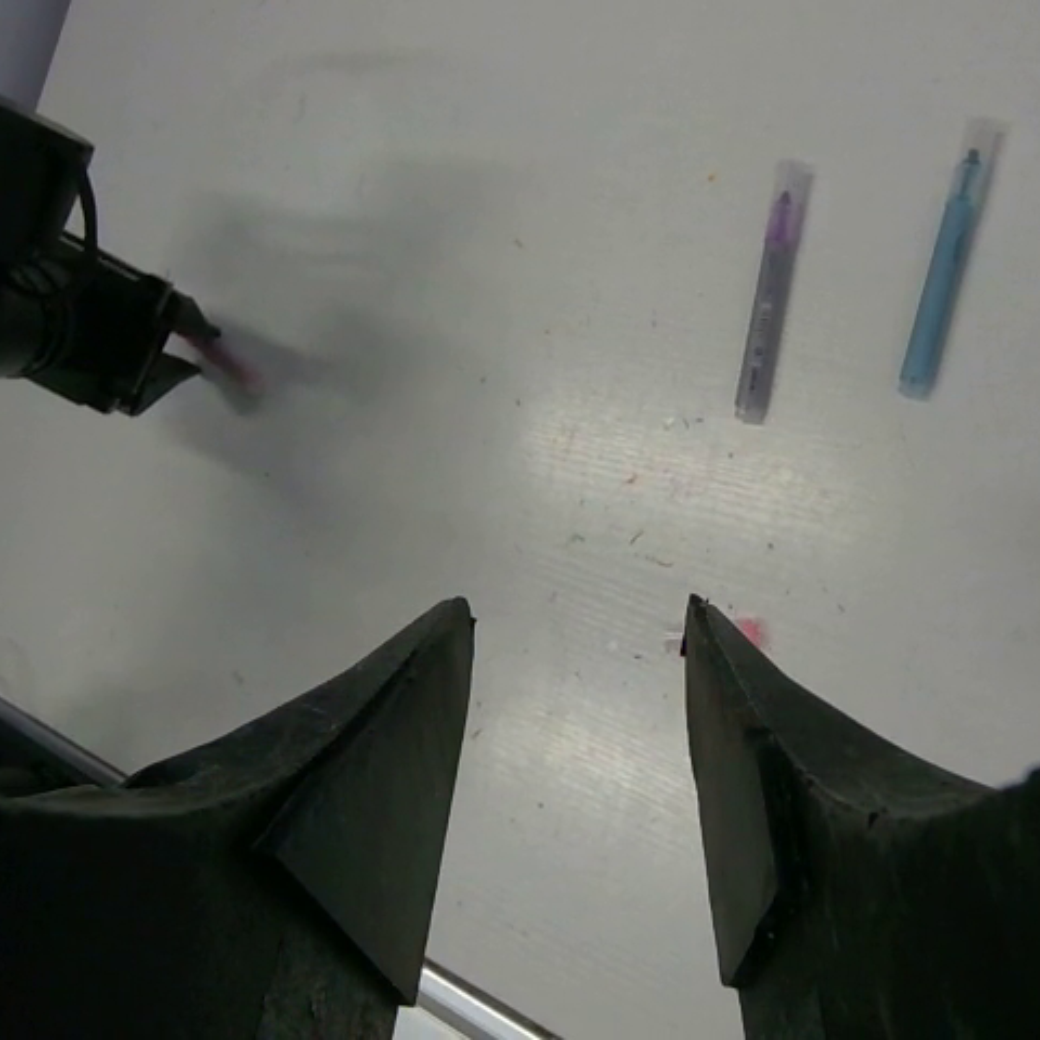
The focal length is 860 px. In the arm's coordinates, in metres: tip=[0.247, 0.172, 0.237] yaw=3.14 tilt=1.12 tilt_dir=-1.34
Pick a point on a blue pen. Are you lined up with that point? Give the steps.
Blue pen: pixel (984, 135)
Going straight down, the gripper lands at: (841, 657)
Gap right in the image ~ 0.073 m
Gap up in the image ~ 0.216 m
Image right, in the arm's axes = (cos(yaw), sin(yaw)) = (cos(3.14), sin(3.14)) = (-1.000, 0.002)
Image up, in the arm's axes = (-sin(yaw), cos(yaw)) = (-0.002, -1.000)
Move = gap right * image right + gap up * image up = 0.073 * (-1.000, 0.002) + 0.216 * (-0.002, -1.000) = (-0.073, -0.216) m
Goal = tip + move = (0.247, 0.172) + (-0.073, -0.216) = (0.174, -0.044) m
Length of the move = sqrt((-0.073)**2 + (-0.216)**2) = 0.228 m
Lined up (within 0.02 m)? 0.228 >= 0.02, so no
